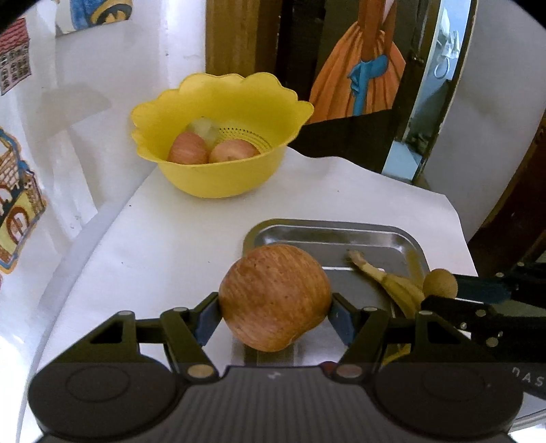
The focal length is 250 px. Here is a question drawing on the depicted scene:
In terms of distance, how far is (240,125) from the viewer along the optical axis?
0.366 m

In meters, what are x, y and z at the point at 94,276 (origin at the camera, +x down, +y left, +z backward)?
(0.044, 0.196, -0.221)

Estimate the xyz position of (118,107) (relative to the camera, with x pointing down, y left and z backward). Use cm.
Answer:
(-16.0, 19.5, -24.1)

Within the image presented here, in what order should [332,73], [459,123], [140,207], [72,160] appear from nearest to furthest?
[72,160] < [140,207] < [332,73] < [459,123]

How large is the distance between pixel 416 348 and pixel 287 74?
62.0 cm

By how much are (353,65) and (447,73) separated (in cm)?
161.3

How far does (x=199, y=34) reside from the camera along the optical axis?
27.6 centimetres

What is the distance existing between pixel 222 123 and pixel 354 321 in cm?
35.0

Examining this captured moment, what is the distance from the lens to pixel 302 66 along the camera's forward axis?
52.5 centimetres

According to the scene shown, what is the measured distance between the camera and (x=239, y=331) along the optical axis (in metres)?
0.128

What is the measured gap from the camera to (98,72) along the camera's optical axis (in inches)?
7.17

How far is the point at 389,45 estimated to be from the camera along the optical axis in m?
0.654

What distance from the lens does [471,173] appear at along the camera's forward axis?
2.937ft

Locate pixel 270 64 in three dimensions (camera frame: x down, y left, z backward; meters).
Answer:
(-0.352, 0.010, -0.433)

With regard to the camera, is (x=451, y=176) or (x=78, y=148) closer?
(x=78, y=148)

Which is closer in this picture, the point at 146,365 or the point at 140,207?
the point at 146,365

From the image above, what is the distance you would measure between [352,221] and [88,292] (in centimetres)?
32.2

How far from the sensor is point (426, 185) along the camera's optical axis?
4.530ft

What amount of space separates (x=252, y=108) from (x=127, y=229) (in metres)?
0.240

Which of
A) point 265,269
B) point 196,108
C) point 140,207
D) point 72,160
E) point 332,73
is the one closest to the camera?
point 265,269

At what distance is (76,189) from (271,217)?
9.01 inches

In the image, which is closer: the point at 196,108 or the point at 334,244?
the point at 334,244

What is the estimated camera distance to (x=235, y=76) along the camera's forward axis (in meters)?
0.319
